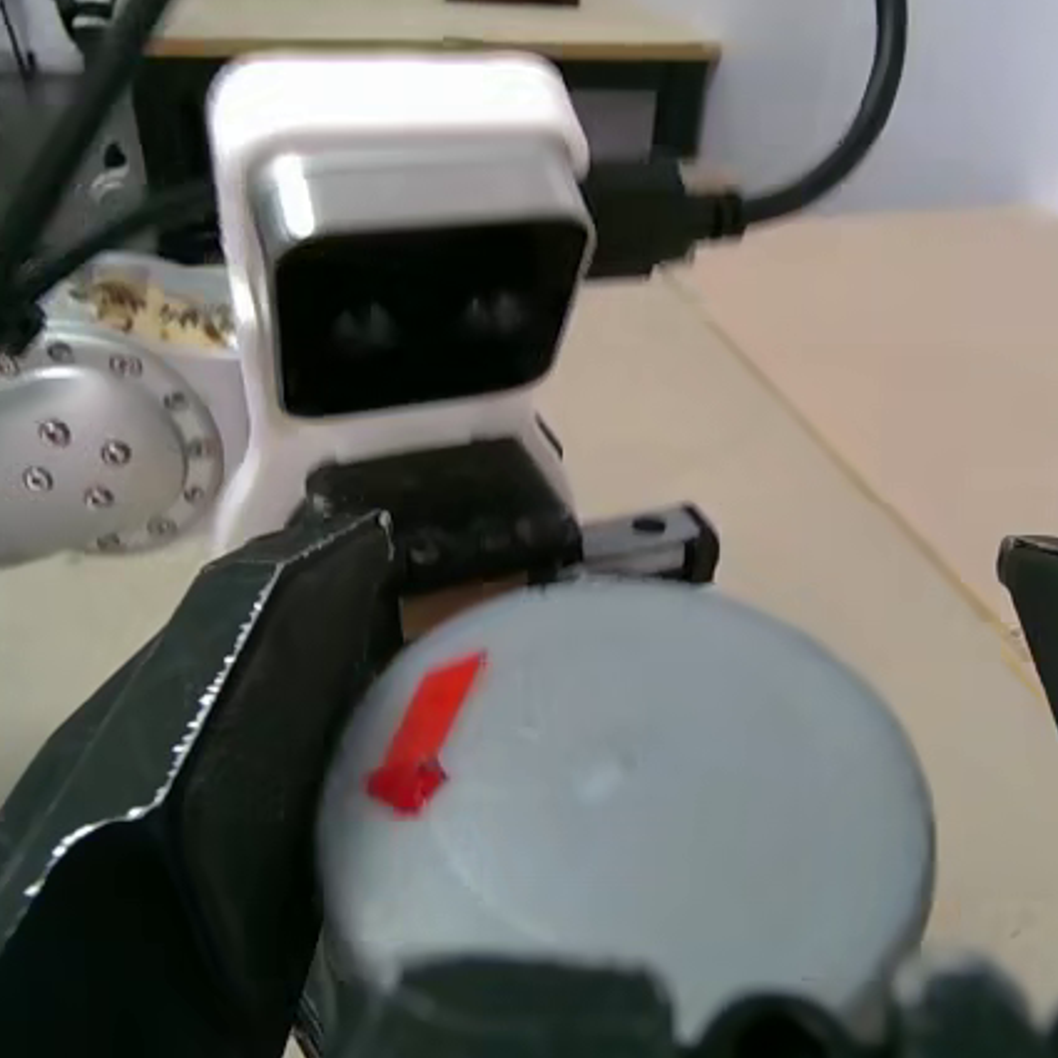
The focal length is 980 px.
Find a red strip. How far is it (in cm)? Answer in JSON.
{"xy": [407, 780], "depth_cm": 7.5}
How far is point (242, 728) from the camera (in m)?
0.06
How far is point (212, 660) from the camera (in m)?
0.07
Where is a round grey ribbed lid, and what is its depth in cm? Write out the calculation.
Location: (668, 787)
Edges: (339, 753), (933, 853)
Size in the image = √((933 - 339)² + (853 - 753)²) = 602 px
Actual size ≈ 4.7 cm
Distance = focal length × actual size / size in the image = 980 × 4.7 / 602 = 7.7 cm
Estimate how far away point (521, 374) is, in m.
0.15
